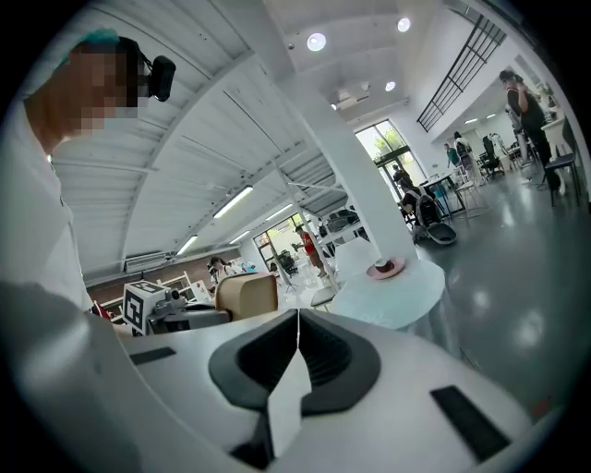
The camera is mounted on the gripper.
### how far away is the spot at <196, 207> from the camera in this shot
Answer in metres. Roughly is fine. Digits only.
2.7

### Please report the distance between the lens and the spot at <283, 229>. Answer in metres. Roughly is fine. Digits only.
4.8

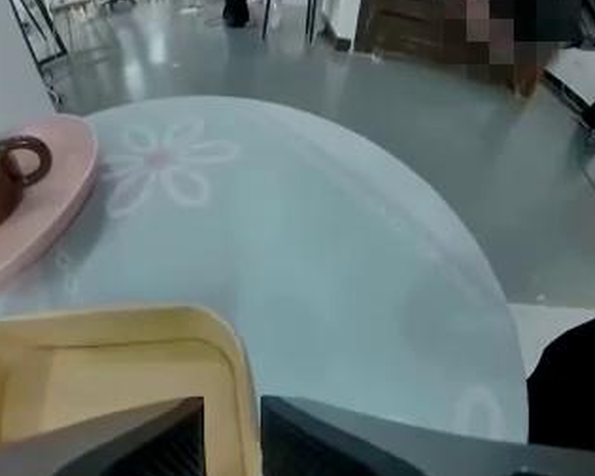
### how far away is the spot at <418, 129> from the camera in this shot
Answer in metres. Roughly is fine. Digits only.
1.5

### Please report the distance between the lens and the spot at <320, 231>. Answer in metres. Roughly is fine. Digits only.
0.2

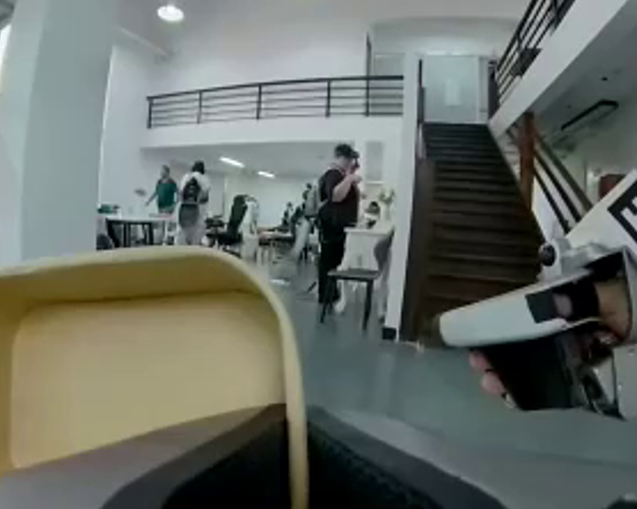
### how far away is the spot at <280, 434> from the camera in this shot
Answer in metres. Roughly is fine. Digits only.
0.1

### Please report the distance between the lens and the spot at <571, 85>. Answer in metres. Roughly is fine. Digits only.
3.0

